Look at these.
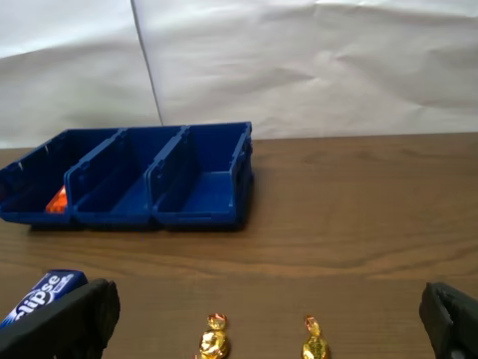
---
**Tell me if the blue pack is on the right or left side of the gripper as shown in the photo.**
left

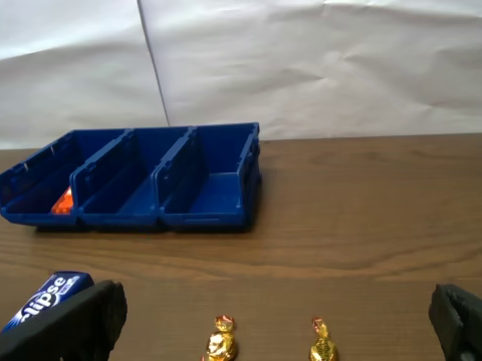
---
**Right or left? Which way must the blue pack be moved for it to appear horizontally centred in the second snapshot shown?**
right

